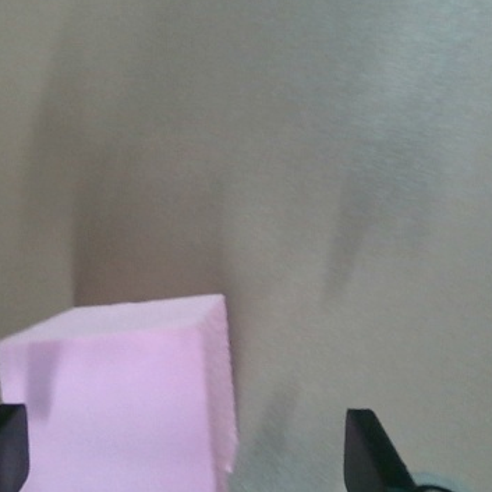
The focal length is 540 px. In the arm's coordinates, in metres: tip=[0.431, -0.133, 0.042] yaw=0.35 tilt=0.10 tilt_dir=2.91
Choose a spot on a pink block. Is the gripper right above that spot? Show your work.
Pink block: pixel (123, 383)
Where the gripper would land: (187, 437)
Error right in the image ≈ -0.016 m
Error up in the image ≈ 0.020 m
Image right, in the arm's axes = (cos(yaw), sin(yaw)) = (cos(0.35), sin(0.35)) = (0.939, 0.343)
Image up, in the arm's axes = (-sin(yaw), cos(yaw)) = (-0.343, 0.939)
Move = error right · image right + error up · image up = -0.016 · (0.939, 0.343) + 0.020 · (-0.343, 0.939) = (-0.022, 0.013) m
New position = tip + move = (0.431, -0.133) + (-0.022, 0.013) = (0.409, -0.120) m
Distance to move = √((-0.022)² + 0.013²) = 0.026 m
Lined up (within 0.02 m)? 0.026 ≥ 0.02, so no
